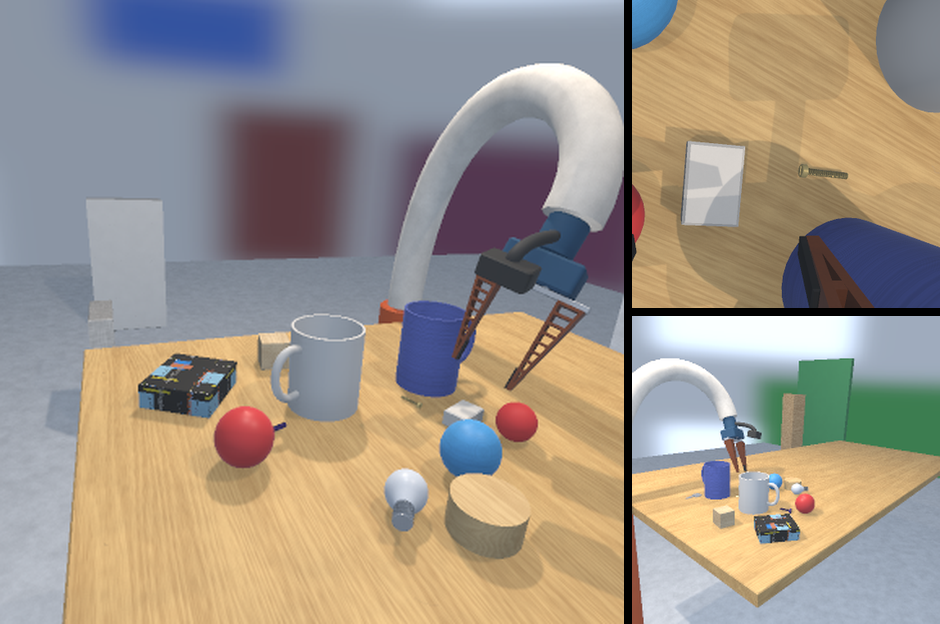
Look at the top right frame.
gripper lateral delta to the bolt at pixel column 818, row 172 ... 5.1cm to the right
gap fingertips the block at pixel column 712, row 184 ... 4.5cm
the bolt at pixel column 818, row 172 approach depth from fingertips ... 7.1cm
